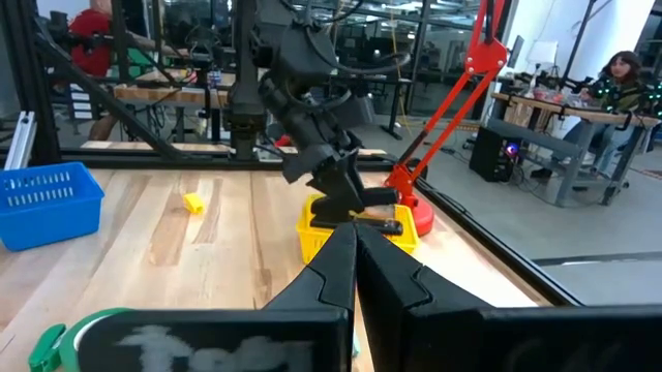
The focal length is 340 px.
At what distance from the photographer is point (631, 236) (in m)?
2.271

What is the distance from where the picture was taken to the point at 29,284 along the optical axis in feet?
1.163

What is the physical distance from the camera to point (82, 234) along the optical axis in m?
0.438

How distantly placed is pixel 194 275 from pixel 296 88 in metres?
0.251

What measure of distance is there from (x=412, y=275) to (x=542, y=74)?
122.10 inches

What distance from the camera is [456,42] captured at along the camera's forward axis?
3.593 m

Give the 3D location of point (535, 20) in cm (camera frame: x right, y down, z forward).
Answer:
(191.7, -156.3, 311.4)

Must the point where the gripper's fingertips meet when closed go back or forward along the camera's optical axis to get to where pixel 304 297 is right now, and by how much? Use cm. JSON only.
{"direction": "back", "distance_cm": 4.8}

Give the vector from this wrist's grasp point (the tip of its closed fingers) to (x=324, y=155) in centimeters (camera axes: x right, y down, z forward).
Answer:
(-1.8, -5.2, 25.3)

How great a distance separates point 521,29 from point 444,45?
2.408ft

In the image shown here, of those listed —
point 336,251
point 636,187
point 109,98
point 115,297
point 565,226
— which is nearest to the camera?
point 336,251

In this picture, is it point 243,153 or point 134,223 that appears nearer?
point 134,223

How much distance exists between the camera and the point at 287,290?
0.064m

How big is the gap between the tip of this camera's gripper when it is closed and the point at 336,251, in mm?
29

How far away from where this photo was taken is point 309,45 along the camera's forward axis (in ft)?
1.183

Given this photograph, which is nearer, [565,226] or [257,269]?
[257,269]

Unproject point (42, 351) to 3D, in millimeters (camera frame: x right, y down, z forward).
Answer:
(-241, 138, 278)

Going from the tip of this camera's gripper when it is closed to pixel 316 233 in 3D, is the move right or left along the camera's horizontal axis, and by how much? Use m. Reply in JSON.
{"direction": "left", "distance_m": 0.029}

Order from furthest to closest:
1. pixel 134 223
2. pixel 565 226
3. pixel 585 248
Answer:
pixel 565 226 → pixel 585 248 → pixel 134 223

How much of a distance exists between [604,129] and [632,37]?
0.834m

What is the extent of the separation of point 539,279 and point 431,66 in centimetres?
361.1

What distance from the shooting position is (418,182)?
2.320 ft

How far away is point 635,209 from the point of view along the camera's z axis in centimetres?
272.5

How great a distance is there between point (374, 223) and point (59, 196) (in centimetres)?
48.4

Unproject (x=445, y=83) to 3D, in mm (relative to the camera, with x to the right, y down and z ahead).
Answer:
(1262, -1142, 3687)

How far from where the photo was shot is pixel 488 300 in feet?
1.330

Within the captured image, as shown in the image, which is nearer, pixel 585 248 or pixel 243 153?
pixel 243 153
